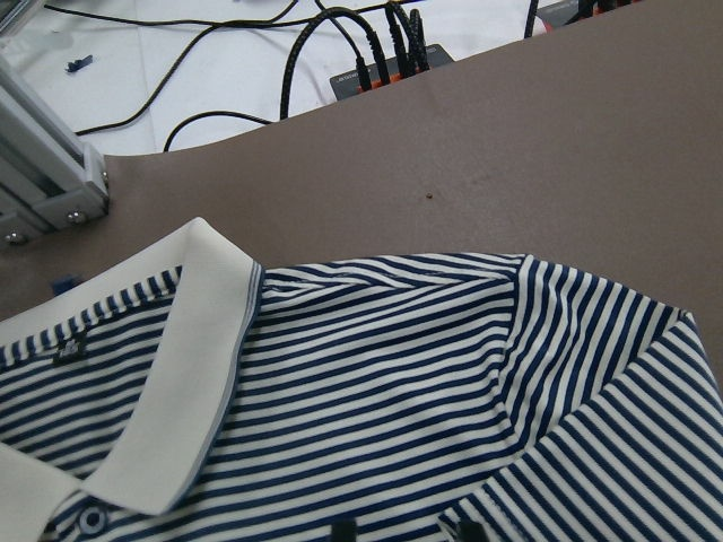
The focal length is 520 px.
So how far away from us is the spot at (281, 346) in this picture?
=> 0.23 meters.
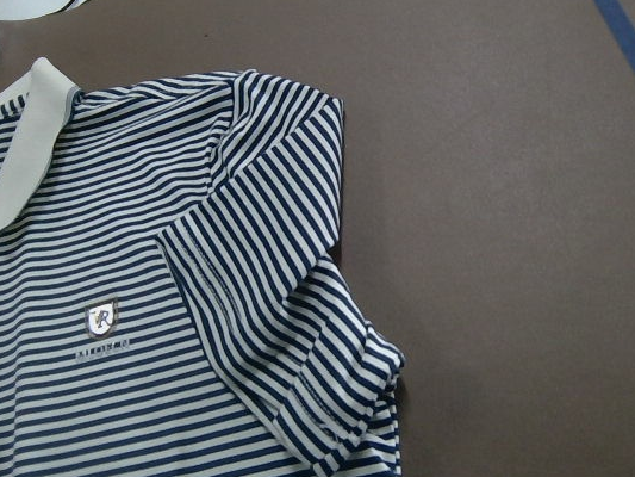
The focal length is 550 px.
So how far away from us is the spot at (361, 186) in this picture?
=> 0.29 meters.
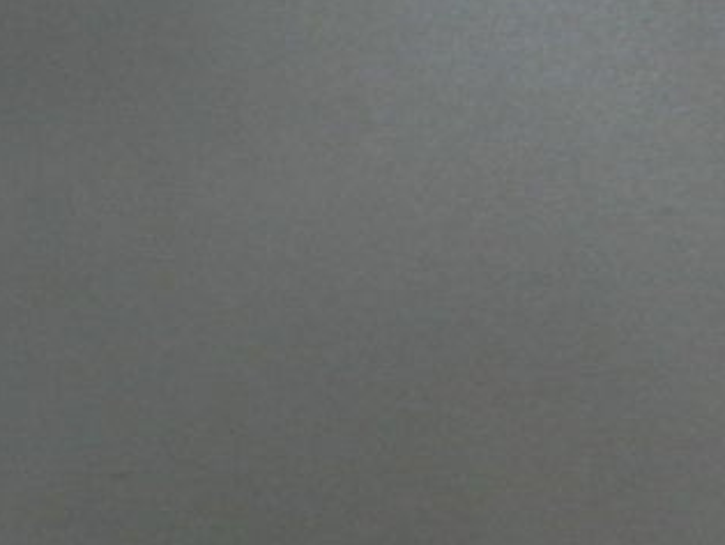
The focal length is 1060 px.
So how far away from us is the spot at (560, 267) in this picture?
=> 0.25 meters.
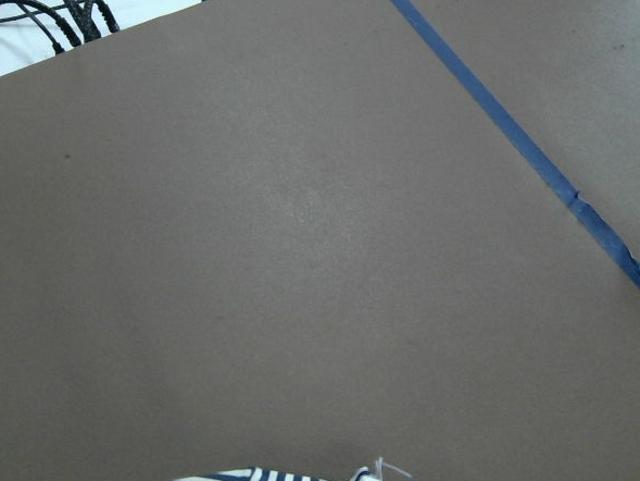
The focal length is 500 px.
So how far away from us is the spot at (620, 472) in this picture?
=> 0.19 meters.
